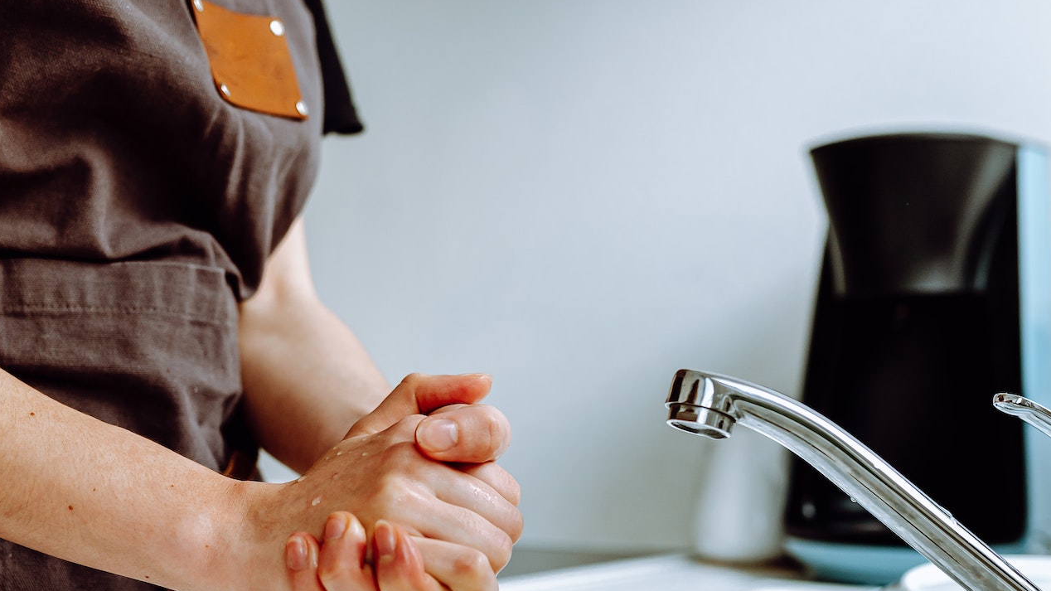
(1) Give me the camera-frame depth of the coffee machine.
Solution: About 1.14 m.
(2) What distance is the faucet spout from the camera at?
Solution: 0.63 m.
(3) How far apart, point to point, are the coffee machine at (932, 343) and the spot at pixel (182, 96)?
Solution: Estimated: 0.56 m.
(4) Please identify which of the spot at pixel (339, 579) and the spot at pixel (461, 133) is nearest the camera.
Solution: The nearer one is the spot at pixel (339, 579).
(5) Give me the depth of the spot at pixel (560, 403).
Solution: About 1.50 m.
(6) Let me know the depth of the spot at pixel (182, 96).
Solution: It's 0.79 m away.
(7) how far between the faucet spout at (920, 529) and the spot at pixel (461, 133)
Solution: Roughly 1.01 m in a straight line.
